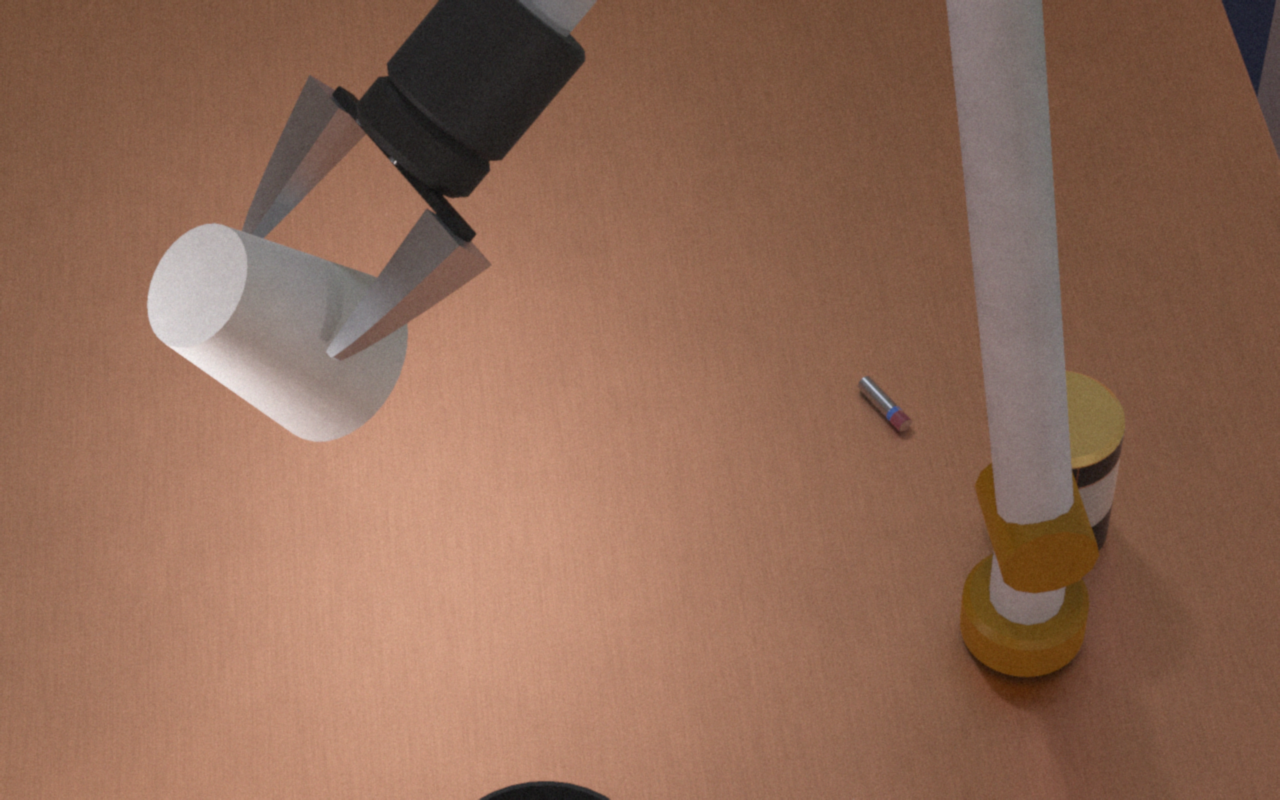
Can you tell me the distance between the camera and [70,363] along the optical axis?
6.009 ft

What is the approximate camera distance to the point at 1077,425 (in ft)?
5.36

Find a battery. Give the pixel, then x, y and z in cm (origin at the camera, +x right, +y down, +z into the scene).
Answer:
(884, 403), at (15.4, 0.2, 177.8)

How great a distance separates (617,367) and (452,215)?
1.724 feet

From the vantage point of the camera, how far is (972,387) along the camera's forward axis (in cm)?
179.7

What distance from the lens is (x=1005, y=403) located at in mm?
1482

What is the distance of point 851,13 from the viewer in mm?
2022

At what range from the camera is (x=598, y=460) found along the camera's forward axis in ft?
5.80

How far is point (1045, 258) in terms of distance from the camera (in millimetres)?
1395

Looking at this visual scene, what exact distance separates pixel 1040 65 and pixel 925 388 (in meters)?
0.52

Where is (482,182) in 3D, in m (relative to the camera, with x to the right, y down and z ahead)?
(-0.108, -0.149, 1.925)

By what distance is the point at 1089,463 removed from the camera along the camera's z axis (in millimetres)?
1620

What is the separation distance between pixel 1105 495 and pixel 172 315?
0.61 m

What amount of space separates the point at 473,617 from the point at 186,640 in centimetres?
17.3

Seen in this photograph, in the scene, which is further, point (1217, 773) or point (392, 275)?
point (1217, 773)

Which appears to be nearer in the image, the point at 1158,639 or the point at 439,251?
the point at 439,251

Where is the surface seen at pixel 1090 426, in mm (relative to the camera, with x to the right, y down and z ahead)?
(261, 15, 1633)

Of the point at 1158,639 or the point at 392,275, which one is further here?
the point at 1158,639
